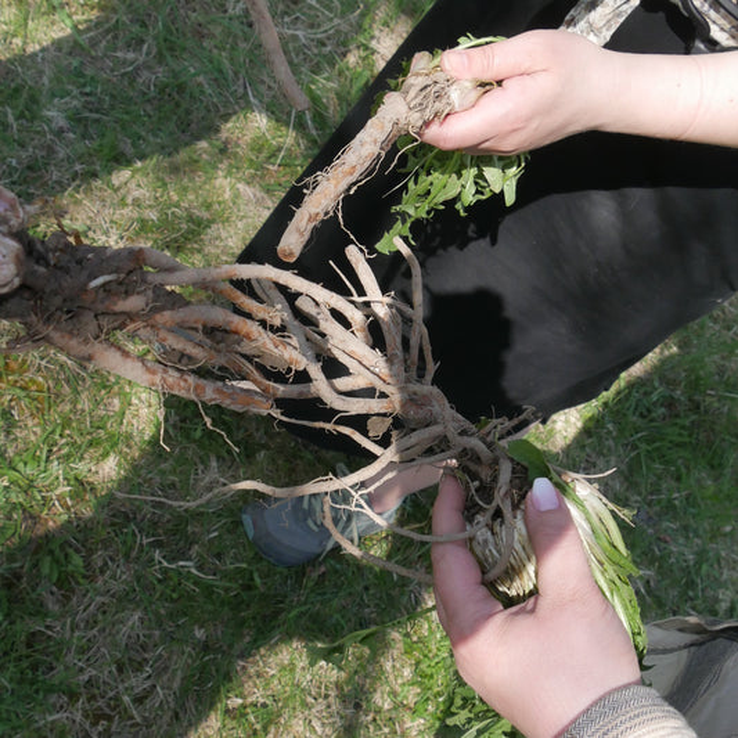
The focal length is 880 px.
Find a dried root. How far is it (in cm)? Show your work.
Pixel: (377, 141)
Edges: (277, 247), (446, 75)
Apparent span = sqrt((446 - 277)^2 + (247 - 75)^2) = 241 px
Real span: about 15.0 cm
Depth = focal length * real span / apparent span = 880 * 15.0 / 241 = 54.8 cm
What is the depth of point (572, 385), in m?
0.69
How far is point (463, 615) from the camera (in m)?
0.55
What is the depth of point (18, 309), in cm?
47.6
